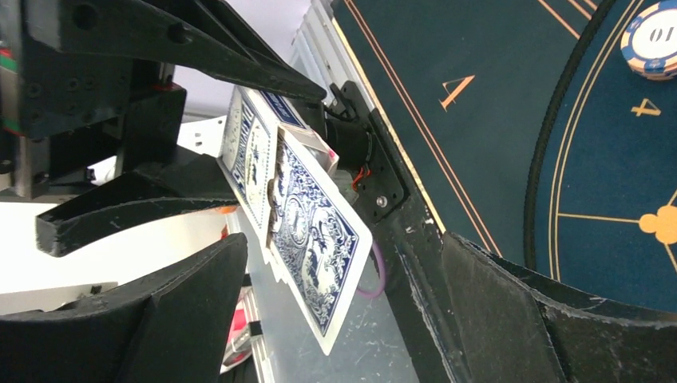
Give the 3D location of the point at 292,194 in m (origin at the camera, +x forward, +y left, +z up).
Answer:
(0.138, 0.021, 0.001)

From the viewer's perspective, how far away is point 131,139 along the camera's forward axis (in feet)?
0.58

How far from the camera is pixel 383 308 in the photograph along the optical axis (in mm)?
429

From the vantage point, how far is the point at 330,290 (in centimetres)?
12.6

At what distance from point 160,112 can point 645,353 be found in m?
0.21

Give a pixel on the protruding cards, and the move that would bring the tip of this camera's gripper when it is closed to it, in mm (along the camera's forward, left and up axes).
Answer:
(315, 239), offset (-19, 9, 10)

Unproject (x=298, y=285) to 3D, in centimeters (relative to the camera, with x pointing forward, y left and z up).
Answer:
(14.2, 1.9, -3.7)

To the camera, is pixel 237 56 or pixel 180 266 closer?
pixel 180 266

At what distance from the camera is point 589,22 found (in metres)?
0.26

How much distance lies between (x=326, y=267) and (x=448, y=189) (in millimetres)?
261

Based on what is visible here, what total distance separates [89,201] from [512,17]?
13.53 inches

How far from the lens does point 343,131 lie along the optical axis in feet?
1.36

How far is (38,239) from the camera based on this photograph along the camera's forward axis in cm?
14.6

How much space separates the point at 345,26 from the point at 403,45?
137mm

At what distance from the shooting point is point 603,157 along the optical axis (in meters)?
0.25

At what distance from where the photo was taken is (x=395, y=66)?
424mm

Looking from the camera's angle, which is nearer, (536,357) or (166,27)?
(536,357)

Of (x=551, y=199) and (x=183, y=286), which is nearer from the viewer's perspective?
(x=183, y=286)
